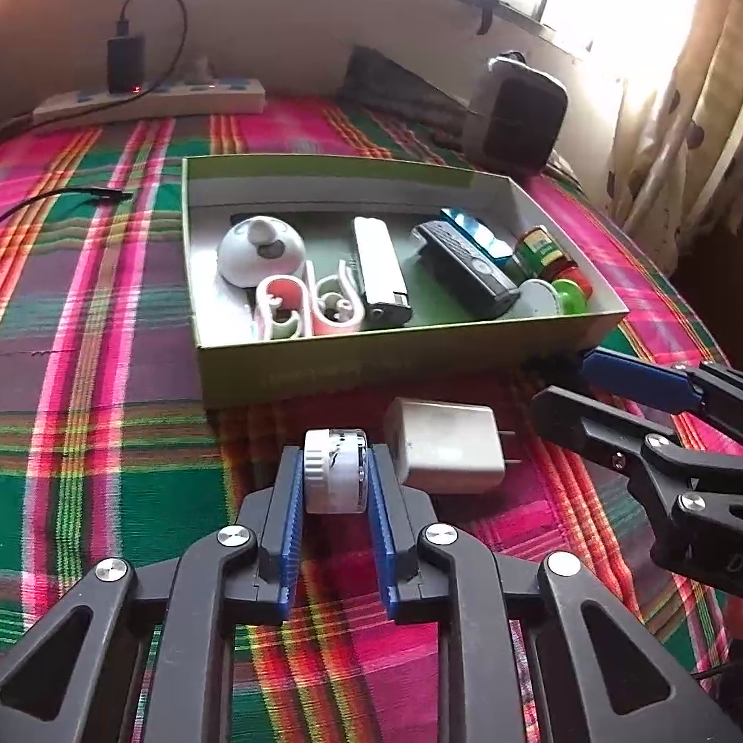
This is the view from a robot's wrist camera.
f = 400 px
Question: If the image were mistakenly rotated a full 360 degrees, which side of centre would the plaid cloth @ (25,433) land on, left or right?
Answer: left

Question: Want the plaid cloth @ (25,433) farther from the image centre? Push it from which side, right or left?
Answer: right

